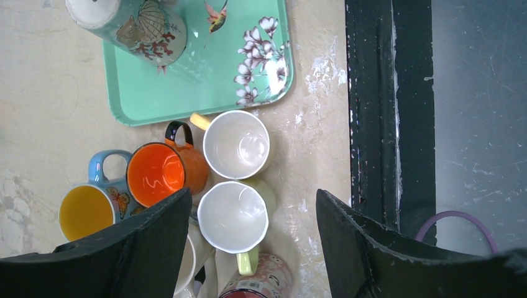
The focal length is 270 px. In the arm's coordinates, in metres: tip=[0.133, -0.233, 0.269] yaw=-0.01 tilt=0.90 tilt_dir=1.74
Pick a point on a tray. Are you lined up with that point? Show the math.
Tray: at (229, 76)
Spot straight below the gripper: (298, 174)
Gap right in the image ~ -0.106 m
Gap up in the image ~ 0.151 m
Image right, in the arm's axes = (cos(yaw), sin(yaw)) = (cos(-0.01), sin(-0.01)) = (1.000, -0.010)
Image up, in the arm's axes = (-sin(yaw), cos(yaw)) = (0.010, 1.000)
Move = gap right * image right + gap up * image up = -0.106 * (1.000, -0.010) + 0.151 * (0.010, 1.000) = (-0.104, 0.152) m
Goal = tip + move = (0.133, -0.233) + (-0.104, 0.152) = (0.029, -0.081) m
Distance to move = sqrt((-0.104)**2 + 0.152**2) = 0.184 m
Lined up (within 0.02 m)? 0.184 >= 0.02, so no
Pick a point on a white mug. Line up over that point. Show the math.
White mug: at (237, 208)
Spot straight below the gripper: (298, 174)
Gap right in the image ~ -0.066 m
Gap up in the image ~ -0.039 m
Image right, in the arm's axes = (cos(yaw), sin(yaw)) = (cos(-0.01), sin(-0.01)) = (1.000, -0.010)
Image up, in the arm's axes = (-sin(yaw), cos(yaw)) = (0.010, 1.000)
Move = gap right * image right + gap up * image up = -0.066 * (1.000, -0.010) + (-0.039) * (0.010, 1.000) = (-0.066, -0.038) m
Goal = tip + move = (0.133, -0.233) + (-0.066, -0.038) = (0.067, -0.271) m
Distance to move = sqrt((-0.066)**2 + (-0.038)**2) = 0.076 m
Lined up before the move (within 0.02 m)? 0.076 >= 0.02, so no
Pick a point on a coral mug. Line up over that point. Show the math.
Coral mug: at (167, 167)
Spot straight below the gripper: (298, 174)
Gap right in the image ~ -0.204 m
Gap up in the image ~ 0.008 m
Image right, in the arm's axes = (cos(yaw), sin(yaw)) = (cos(-0.01), sin(-0.01)) = (1.000, -0.010)
Image up, in the arm's axes = (-sin(yaw), cos(yaw)) = (0.010, 1.000)
Move = gap right * image right + gap up * image up = -0.204 * (1.000, -0.010) + 0.008 * (0.010, 1.000) = (-0.204, 0.010) m
Goal = tip + move = (0.133, -0.233) + (-0.204, 0.010) = (-0.071, -0.223) m
Distance to move = sqrt((-0.204)**2 + 0.010**2) = 0.204 m
Lined up before the move (within 0.02 m)? 0.204 >= 0.02, so no
